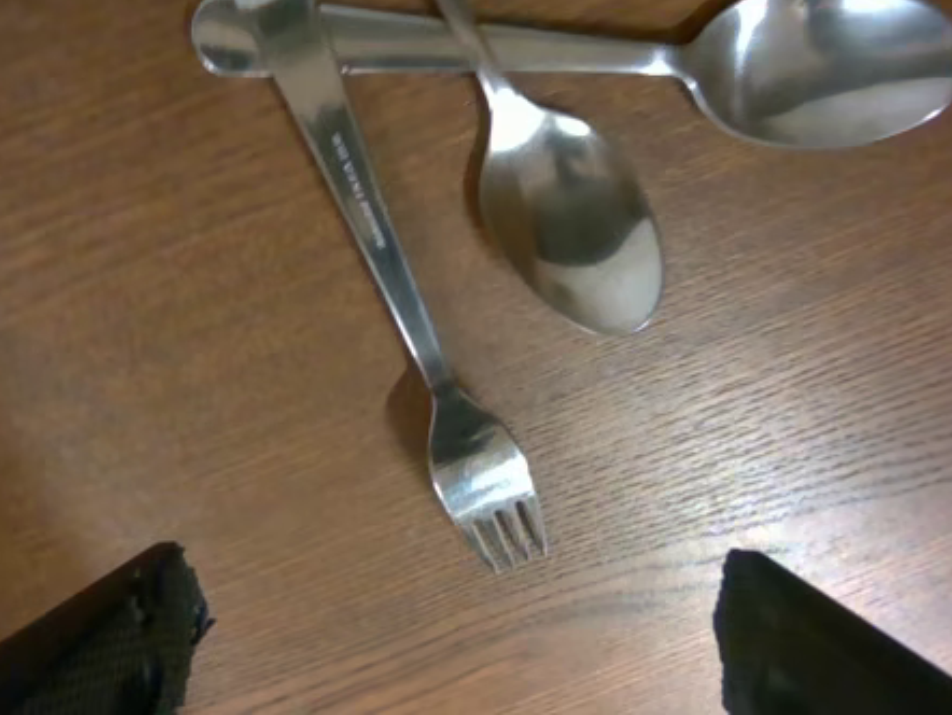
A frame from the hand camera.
Prompt: Keeping the gripper fixed, which way in the image must the large spoon at <804, 63> be moved to line up with it: left or right?
Response: Left

Prompt: in this photo, which way does the small spoon at <571, 209> have to slide to end up at the spare fork at <416, 349>: right or left?
Response: Left

Prompt: To reach the large spoon at <804, 63> in this image, which way should the small spoon at <571, 209> go vertically?
Response: Up

Prompt: quick one: in the image, would the spare fork at <416, 349> go down or up to get to the large spoon at <804, 63>?
Response: Up

